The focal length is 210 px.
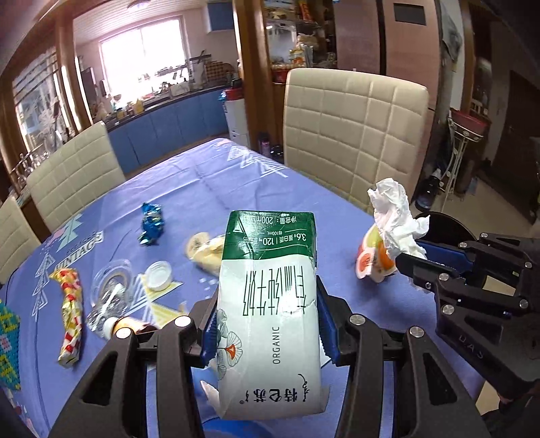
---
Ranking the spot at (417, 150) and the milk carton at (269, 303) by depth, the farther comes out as the spot at (417, 150).
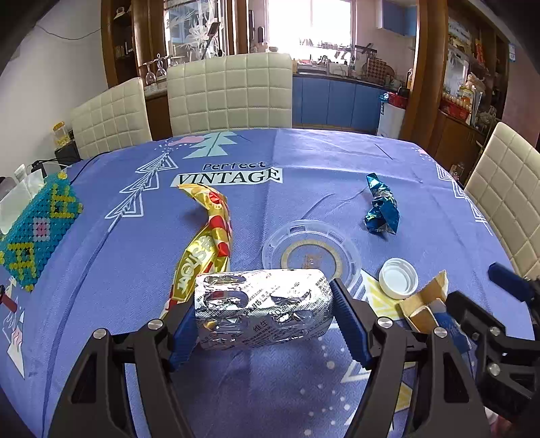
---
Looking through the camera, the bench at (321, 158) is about 32.7 cm away.
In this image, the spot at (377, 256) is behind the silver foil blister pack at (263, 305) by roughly 9.1 cm.
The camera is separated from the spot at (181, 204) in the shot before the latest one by 34.8 cm.
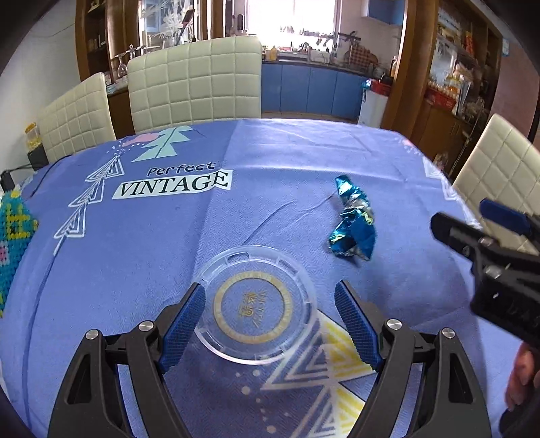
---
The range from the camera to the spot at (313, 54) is 217.0 cm.
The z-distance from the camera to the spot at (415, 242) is 18.1 cm.
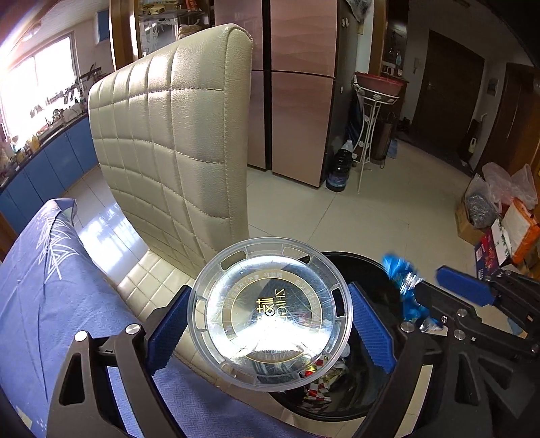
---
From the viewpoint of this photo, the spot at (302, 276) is 12.2 cm away.
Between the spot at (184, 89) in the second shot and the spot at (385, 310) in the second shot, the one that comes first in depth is the spot at (385, 310) in the second shot.
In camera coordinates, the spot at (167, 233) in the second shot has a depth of 21.7 cm.
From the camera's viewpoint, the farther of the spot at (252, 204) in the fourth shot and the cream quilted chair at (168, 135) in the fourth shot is the spot at (252, 204) in the fourth shot.
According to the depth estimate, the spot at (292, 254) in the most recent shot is 12.9 cm from the camera.
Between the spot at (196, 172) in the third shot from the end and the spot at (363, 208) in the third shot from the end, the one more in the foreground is the spot at (363, 208) in the third shot from the end.
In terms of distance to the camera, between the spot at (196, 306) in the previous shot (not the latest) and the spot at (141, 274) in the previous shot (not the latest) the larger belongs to the spot at (141, 274) in the previous shot (not the latest).
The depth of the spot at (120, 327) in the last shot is 14.6 cm.
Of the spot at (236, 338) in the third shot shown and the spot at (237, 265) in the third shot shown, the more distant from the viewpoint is the spot at (237, 265) in the third shot shown.
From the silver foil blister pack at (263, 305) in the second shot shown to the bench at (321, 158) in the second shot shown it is 29.2 cm.
